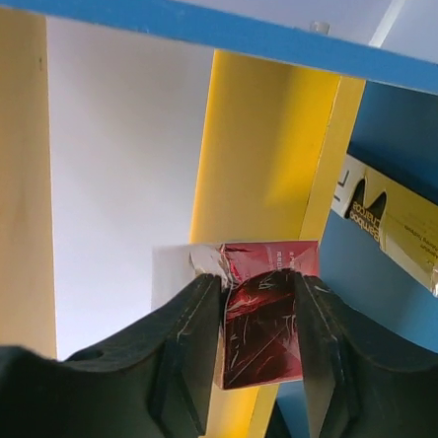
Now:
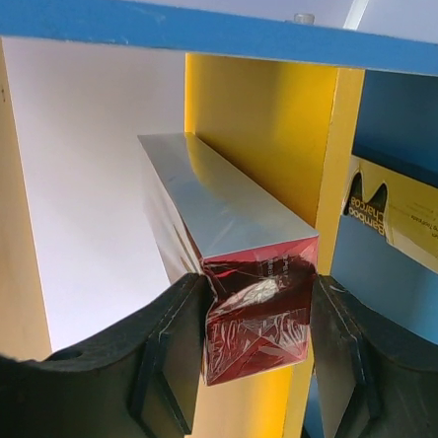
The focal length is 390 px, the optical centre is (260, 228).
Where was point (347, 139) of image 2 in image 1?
[343, 142]
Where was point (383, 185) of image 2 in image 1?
[383, 194]
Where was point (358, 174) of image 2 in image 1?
[362, 180]
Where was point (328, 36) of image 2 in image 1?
[332, 45]
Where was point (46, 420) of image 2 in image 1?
on the gripper
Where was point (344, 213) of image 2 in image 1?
[345, 216]
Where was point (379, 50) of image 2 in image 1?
[380, 64]
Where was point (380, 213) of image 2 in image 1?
[377, 220]
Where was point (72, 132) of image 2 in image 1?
[101, 108]
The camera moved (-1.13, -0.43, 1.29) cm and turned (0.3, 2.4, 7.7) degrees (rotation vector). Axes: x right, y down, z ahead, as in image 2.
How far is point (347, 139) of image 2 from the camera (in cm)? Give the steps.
In image 1: (343, 142)
Lens distortion: small
Without the rotation = (343, 142) rotated by (-0.3, -2.4, -7.7) degrees = (314, 136)
Parallax in x = 314 - 347 = -33 px
Pixels from centre = 314 - 260 = 54 px
Depth = (focal length × move right - pixels from centre × move ahead) / parallax = (390 × (-1.13) - 54 × 1.29) / (-33) = (-440.7 - 69.66) / (-33) = -510.36 / (-33) = 15.5 cm
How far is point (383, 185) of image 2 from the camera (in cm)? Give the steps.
In image 1: (383, 194)
Lens distortion: small
Without the rotation = (383, 194) rotated by (-0.3, -2.4, -7.7) degrees = (360, 182)
Parallax in x = 360 - 383 = -23 px
Pixels from centre = 360 - 260 = 100 px
Depth = (focal length × move right - pixels from centre × move ahead) / parallax = (390 × (-1.13) - 100 × 1.29) / (-23) = (-440.7 - 129) / (-23) = -569.7 / (-23) = 24.8 cm
